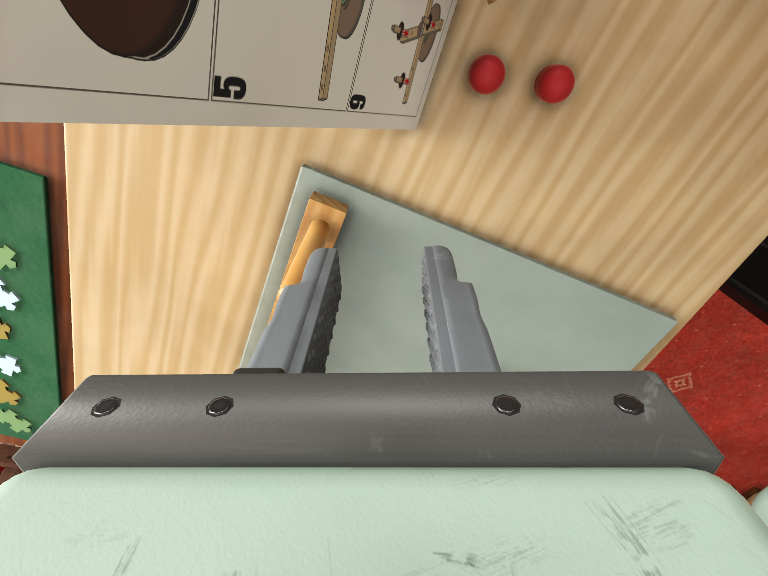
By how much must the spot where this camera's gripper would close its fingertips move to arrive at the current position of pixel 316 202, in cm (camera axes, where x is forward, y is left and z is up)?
(14.1, 5.0, 5.7)

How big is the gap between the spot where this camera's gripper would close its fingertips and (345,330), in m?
0.234

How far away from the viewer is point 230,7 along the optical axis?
0.451 feet

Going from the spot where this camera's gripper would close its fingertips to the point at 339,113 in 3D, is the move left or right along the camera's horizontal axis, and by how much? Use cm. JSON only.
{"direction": "left", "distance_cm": 2.3}

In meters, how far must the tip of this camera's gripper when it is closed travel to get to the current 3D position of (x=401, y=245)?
0.182

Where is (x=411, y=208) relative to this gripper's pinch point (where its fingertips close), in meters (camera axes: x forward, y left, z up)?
(0.169, -0.024, 0.058)

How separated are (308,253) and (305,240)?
0.022 m

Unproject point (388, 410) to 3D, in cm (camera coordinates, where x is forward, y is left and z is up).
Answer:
(7.0, -0.1, -2.1)

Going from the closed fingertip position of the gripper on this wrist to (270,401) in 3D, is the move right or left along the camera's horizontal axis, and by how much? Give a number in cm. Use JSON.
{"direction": "left", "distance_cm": 1.9}

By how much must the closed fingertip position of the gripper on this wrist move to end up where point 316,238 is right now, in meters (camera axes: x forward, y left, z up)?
(0.118, 0.046, 0.027)

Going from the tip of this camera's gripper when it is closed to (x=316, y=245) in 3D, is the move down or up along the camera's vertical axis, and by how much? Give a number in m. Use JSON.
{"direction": "up", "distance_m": 0.021}

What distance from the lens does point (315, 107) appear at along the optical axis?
19.7 centimetres

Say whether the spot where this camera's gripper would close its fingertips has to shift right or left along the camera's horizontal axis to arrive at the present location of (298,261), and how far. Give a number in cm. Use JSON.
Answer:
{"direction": "left", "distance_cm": 5.2}

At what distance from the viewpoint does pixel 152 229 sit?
0.351m

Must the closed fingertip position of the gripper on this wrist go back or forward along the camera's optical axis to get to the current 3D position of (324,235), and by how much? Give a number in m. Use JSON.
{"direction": "forward", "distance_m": 0.131}

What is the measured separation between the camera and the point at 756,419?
5.169ft

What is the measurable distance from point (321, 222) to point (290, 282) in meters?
0.093

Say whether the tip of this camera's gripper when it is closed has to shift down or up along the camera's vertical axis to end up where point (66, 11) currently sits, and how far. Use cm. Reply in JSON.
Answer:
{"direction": "up", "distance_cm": 6.2}

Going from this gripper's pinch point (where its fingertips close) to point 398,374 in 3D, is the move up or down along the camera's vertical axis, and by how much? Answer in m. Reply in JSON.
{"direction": "down", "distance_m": 0.024}
